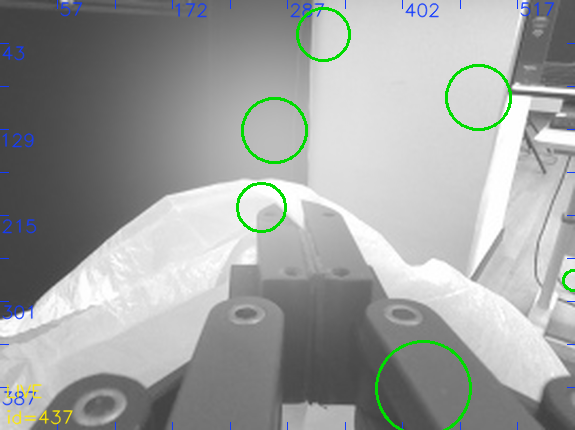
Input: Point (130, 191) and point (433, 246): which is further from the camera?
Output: Point (433, 246)
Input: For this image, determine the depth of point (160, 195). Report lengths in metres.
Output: Approx. 1.70 m
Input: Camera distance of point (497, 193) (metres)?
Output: Approx. 2.02 m
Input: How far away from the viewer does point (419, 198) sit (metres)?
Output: Approx. 1.85 m
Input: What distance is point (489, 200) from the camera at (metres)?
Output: Approx. 1.89 m
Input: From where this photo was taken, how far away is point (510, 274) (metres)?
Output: Approx. 2.11 m
